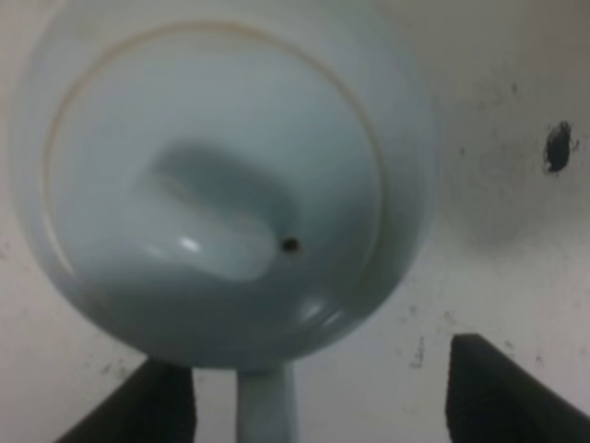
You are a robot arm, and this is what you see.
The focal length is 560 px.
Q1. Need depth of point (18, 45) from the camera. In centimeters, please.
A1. ~14.2 centimeters

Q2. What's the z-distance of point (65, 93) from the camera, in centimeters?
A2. ~14.5 centimeters

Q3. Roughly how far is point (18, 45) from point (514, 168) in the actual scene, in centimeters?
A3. ~13.2 centimeters

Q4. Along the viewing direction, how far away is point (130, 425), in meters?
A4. ~0.107 meters

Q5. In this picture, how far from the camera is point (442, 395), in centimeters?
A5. ~17.6 centimeters

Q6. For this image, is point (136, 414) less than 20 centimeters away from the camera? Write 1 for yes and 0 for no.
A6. 1

